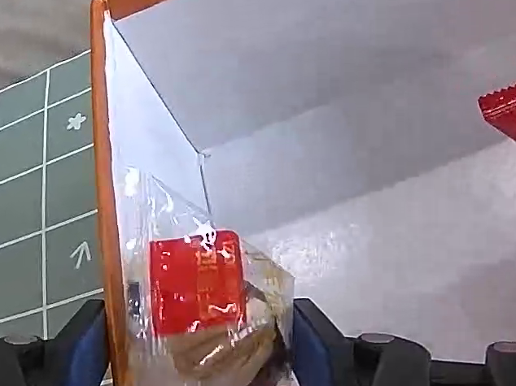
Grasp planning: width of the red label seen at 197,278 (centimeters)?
2.0 centimetres
